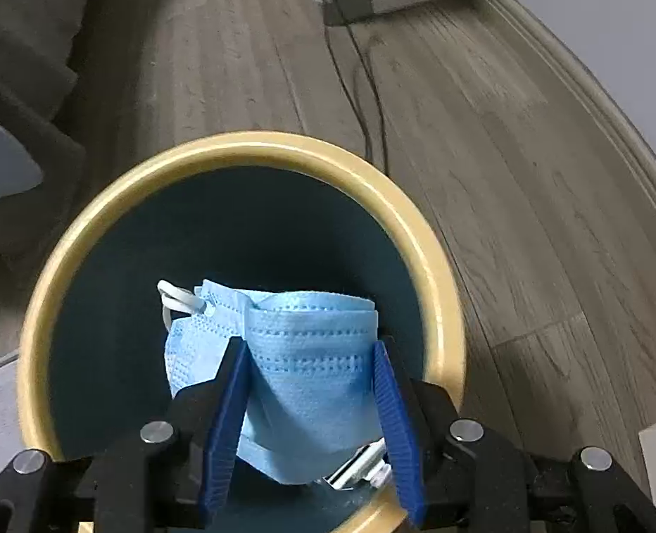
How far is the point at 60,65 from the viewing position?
60.7 centimetres

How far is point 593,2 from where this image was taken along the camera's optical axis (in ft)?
1.206

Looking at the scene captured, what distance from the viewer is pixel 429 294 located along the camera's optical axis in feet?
0.620

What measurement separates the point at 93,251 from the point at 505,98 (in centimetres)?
55.3

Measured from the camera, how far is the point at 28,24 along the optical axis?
562 millimetres

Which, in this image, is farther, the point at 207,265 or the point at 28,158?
the point at 28,158

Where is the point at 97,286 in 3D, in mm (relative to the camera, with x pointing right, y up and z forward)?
(-158, -15, 267)

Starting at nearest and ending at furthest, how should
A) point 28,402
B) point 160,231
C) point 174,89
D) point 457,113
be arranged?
1. point 28,402
2. point 160,231
3. point 457,113
4. point 174,89

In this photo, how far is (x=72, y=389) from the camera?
240 mm

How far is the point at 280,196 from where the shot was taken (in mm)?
272

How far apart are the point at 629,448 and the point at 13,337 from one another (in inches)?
33.40

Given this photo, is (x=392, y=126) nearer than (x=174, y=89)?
Yes

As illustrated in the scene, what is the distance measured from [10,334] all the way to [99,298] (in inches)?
18.43

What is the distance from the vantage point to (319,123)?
59.5 centimetres

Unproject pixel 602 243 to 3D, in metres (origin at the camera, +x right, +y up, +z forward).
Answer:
(0.323, 0.023, 0.435)

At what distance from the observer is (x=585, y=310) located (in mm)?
412

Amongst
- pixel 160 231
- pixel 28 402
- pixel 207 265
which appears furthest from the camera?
pixel 207 265

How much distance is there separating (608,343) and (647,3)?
0.360m

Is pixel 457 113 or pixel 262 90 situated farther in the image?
pixel 262 90

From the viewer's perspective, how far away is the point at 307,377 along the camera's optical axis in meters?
0.111

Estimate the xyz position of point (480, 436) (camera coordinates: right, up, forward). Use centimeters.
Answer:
(2.9, -3.3, 7.5)

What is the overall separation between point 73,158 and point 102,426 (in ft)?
1.633

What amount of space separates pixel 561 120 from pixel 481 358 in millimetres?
351
